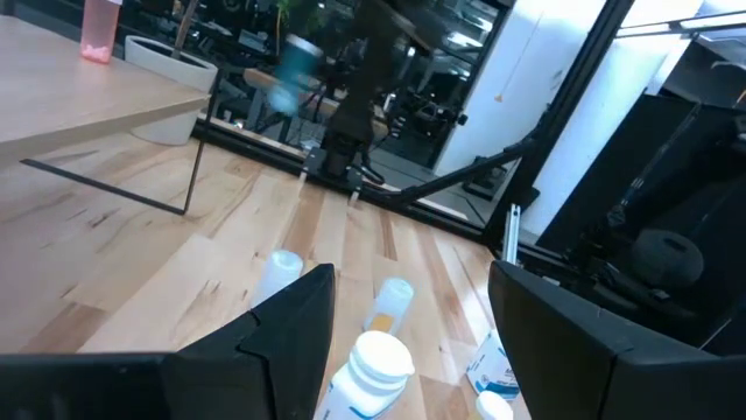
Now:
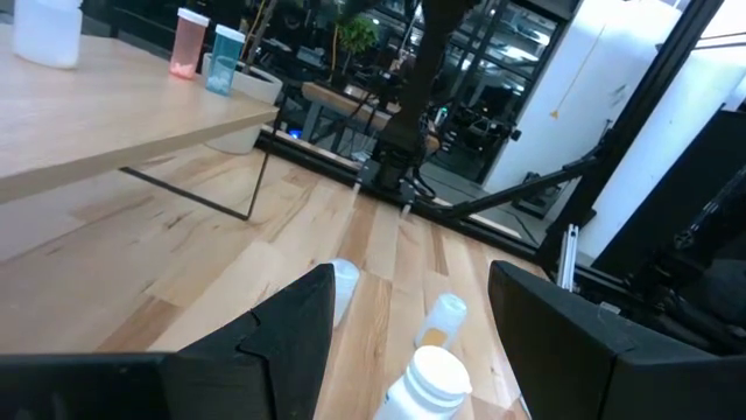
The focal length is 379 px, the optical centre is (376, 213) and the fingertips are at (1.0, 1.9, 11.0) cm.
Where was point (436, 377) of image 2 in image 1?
[377, 361]
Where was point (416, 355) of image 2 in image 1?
[358, 341]
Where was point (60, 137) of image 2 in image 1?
out of view
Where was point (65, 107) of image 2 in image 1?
out of view
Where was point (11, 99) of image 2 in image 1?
out of view
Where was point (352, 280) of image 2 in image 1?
[296, 271]
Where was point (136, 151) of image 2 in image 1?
[46, 139]
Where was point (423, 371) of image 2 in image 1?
[365, 356]
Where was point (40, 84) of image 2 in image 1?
out of view
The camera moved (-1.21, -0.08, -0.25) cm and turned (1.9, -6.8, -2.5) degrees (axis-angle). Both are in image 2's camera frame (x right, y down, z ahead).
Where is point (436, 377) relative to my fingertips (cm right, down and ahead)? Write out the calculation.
In image 1: (377, 361)
Lens distortion: small
With the camera's turn undone = (377, 361) rotated by (-1.9, 6.8, 2.5) degrees = (416, 378)
Disparity in x = 416 - 436 = -20 px
Pixels from centre = 416 - 376 = 40 px
Depth = (focal length * move right - pixels from centre * move ahead) / disparity = (379 * (-1.21) - 40 * (-0.25)) / (-20) = (-458.59 - (-10)) / (-20) = -448.59 / (-20) = 22.4 cm
Right of the camera = (x - centre x) * depth / focal length = (436 - 376) * 22.4 / 379 = 3.5 cm
Down from the camera = (y - centre y) * depth / focal length = (377 - 213) * 22.4 / 379 = 9.7 cm
Offset = (right, down, depth) - fingertips = (3.5, 9.7, 22.4) - (1.0, 1.9, 11.0) = (2.5, 7.8, 11.4) cm
Would the fingertips close on that exact spot? no
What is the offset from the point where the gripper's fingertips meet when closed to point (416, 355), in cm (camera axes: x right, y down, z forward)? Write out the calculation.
In image 1: (358, 341)
Lens distortion: small
With the camera's turn undone = (358, 341) rotated by (-1.9, 6.8, 2.5) degrees = (397, 355)
Disparity in x = 397 - 416 = -19 px
Pixels from centre = 397 - 376 = 21 px
Depth = (focal length * move right - pixels from centre * move ahead) / disparity = (379 * (-1.21) - 21 * (-0.25)) / (-19) = (-458.59 - (-5.25)) / (-19) = -453.34 / (-19) = 23.9 cm
Right of the camera = (x - centre x) * depth / focal length = (416 - 376) * 23.9 / 379 = 2.5 cm
Down from the camera = (y - centre y) * depth / focal length = (355 - 213) * 23.9 / 379 = 9.0 cm
Offset = (right, down, depth) - fingertips = (2.5, 9.0, 23.9) - (1.0, 1.9, 11.0) = (1.5, 7.1, 12.9) cm
Would the fingertips close on that exact spot? no
